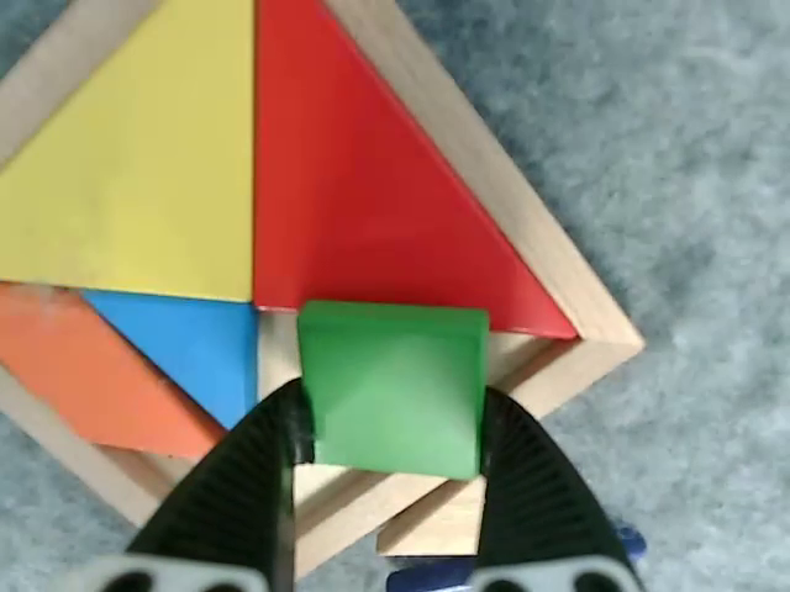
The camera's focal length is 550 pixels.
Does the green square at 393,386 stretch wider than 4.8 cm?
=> Nope
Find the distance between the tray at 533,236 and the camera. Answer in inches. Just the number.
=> 4.4
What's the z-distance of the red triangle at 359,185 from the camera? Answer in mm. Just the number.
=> 107
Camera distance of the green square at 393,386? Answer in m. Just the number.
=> 0.108
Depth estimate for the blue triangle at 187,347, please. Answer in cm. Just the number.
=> 11.8
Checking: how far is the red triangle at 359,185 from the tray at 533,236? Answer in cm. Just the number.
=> 3.6
